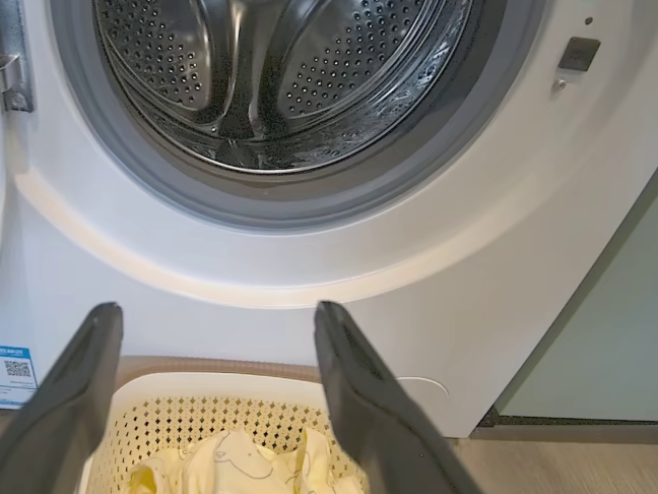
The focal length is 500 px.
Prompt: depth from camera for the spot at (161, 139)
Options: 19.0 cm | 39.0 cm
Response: 39.0 cm

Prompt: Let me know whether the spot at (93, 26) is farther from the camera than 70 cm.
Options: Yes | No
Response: No

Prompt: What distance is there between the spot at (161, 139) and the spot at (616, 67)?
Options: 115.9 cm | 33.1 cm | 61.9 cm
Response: 33.1 cm

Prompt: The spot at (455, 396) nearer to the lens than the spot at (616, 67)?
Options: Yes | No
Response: No

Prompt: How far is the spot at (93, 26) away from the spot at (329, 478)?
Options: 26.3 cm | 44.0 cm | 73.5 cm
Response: 44.0 cm

